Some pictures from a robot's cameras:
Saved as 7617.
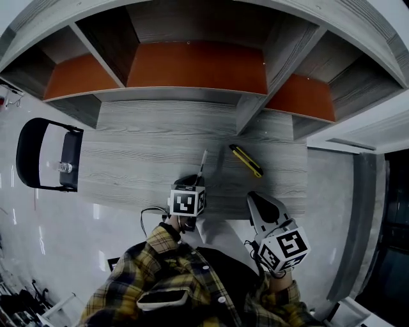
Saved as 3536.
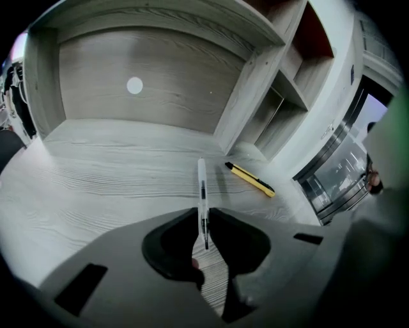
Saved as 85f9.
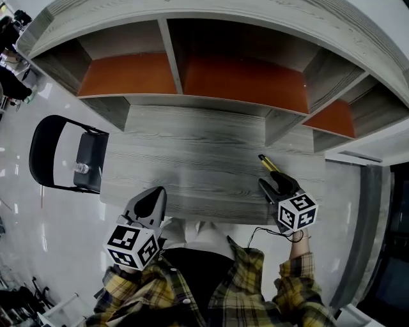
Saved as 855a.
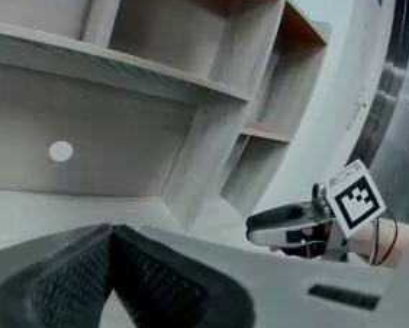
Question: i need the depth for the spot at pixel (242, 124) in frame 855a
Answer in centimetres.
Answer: 45.9

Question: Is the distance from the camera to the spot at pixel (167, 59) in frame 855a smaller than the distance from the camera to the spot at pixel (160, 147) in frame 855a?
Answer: Yes

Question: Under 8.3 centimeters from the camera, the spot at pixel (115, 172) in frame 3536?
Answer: No

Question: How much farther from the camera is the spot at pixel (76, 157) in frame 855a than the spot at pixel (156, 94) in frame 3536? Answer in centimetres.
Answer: 17.1

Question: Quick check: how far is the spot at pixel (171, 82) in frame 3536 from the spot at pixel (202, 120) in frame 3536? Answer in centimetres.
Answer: 16.0

